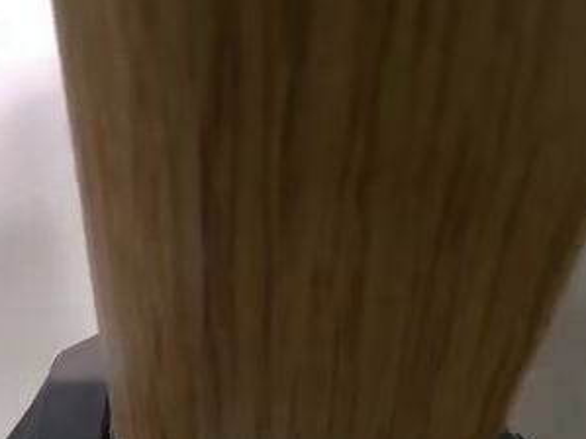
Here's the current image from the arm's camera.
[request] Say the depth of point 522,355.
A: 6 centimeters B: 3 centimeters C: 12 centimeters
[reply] A
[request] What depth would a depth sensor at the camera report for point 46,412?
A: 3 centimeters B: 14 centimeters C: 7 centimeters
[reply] C
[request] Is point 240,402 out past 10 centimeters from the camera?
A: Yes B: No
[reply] B
